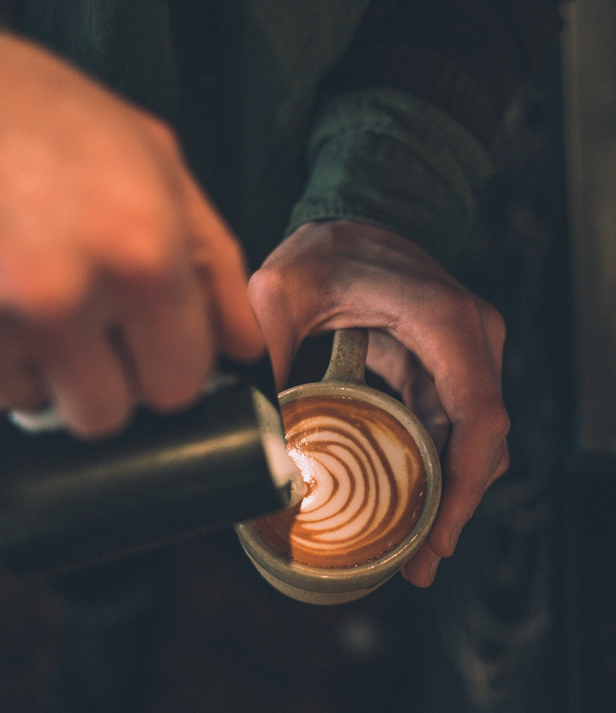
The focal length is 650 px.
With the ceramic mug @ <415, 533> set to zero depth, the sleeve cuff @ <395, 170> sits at 70 millimetres.
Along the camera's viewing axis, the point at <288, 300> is 307 millimetres out.
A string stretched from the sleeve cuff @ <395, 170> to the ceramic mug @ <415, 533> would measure 185 millimetres.
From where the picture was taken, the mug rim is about 266 millimetres away.
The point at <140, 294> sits 170 millimetres from the camera.
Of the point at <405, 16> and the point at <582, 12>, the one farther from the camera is the point at <582, 12>.
